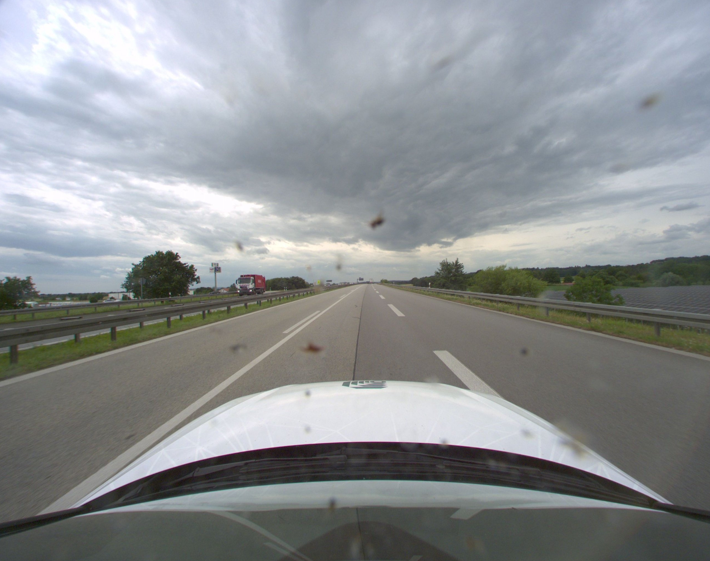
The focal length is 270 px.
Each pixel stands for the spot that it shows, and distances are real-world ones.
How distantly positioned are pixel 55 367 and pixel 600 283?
2900 centimetres

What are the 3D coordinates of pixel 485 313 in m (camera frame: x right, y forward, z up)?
(5.81, 11.81, -1.44)

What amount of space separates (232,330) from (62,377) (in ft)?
13.5

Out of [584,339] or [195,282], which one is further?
[195,282]

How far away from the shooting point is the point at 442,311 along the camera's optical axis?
42.8 ft

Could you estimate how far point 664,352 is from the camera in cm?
515

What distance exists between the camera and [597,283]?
2064 centimetres

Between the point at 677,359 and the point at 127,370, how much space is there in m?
9.79

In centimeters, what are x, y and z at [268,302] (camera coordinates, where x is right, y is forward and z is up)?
(-663, 2075, -165)

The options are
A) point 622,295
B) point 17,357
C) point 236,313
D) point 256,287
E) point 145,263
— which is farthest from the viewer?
point 145,263

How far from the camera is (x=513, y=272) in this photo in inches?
879

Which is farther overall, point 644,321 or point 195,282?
point 195,282

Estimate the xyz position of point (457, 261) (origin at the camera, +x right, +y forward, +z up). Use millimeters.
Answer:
(16377, 42185, 3008)

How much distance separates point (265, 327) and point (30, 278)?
268ft

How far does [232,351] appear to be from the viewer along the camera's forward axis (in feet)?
19.1

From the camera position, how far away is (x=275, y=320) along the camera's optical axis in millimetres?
10240

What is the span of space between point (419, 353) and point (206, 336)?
19.1 feet

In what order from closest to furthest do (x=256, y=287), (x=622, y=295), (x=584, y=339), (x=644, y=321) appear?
1. (x=584, y=339)
2. (x=644, y=321)
3. (x=622, y=295)
4. (x=256, y=287)

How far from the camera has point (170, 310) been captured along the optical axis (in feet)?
29.4

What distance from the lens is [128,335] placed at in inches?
298

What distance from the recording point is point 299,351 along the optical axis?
5.79 m

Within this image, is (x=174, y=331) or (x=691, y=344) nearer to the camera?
(x=691, y=344)

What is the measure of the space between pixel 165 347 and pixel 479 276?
82.2ft
